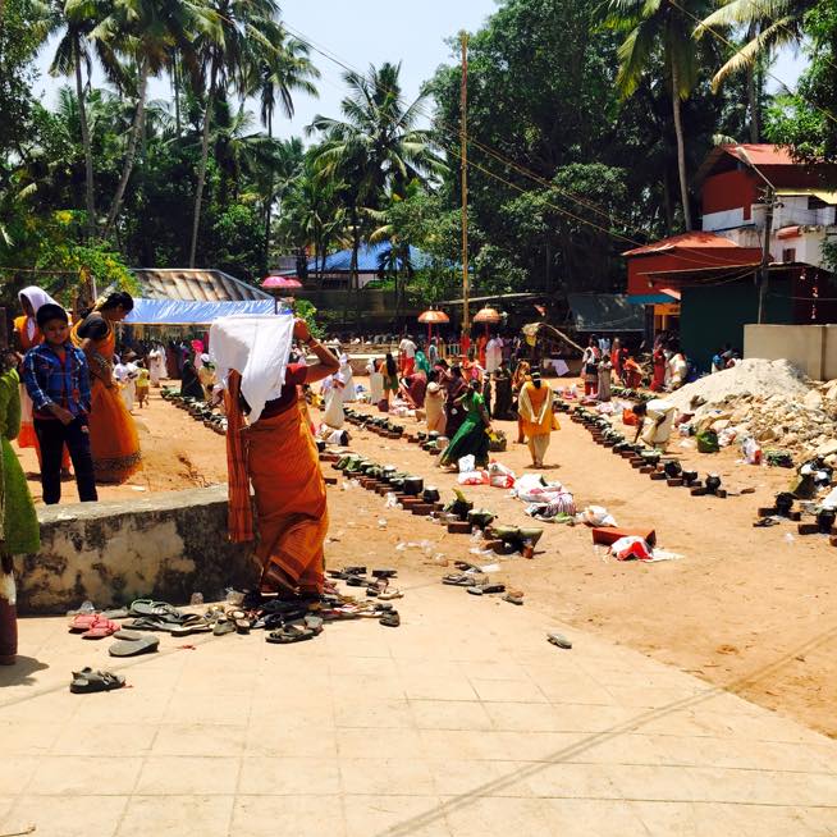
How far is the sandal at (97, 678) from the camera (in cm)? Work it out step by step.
Edge pixels: (69, 684), (125, 678)
Real size ≈ 25.6 cm
Size in the image = sqrt((125 - 69)^2 + (684 - 678)^2) = 56 px
Focal length ≈ 1080 px
Distance from the camera = focal length * real size / size in the image = 1080 * 25.6 / 56 = 493.7 cm
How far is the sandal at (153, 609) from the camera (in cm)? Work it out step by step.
Edge pixels: (127, 607), (178, 608)
Real size ≈ 28.4 cm
Size in the image = sqrt((178 - 127)^2 + (608 - 607)^2) = 51 px
Distance from the camera = focal length * real size / size in the image = 1080 * 28.4 / 51 = 601.4 cm
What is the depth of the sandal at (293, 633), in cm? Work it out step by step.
Edge pixels: (265, 638), (322, 628)
Real size ≈ 32.0 cm
Size in the image = sqrt((322 - 265)^2 + (638 - 628)^2) = 58 px
Distance from the camera = focal length * real size / size in the image = 1080 * 32.0 / 58 = 595.9 cm
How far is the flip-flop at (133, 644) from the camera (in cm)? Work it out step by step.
Edge pixels: (110, 644), (159, 644)
Real size ≈ 25.0 cm
Size in the image = 159 - 110 = 49 px
Distance from the camera = focal length * real size / size in the image = 1080 * 25.0 / 49 = 551.0 cm
